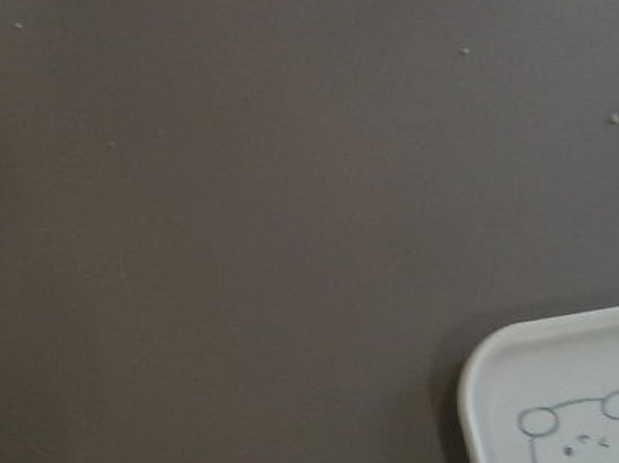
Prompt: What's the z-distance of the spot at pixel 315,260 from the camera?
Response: 12.1 inches.

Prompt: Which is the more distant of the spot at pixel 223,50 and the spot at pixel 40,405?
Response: The spot at pixel 223,50.

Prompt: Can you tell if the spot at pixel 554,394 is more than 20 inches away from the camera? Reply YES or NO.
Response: NO.

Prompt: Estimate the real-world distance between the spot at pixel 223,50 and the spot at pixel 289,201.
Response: 2.9 inches.

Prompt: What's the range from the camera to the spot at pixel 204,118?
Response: 12.3 inches.

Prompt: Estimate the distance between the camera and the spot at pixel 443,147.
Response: 13.2 inches.

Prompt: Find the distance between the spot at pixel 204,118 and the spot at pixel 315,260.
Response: 3.1 inches.

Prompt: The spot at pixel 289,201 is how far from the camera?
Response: 12.3 inches.

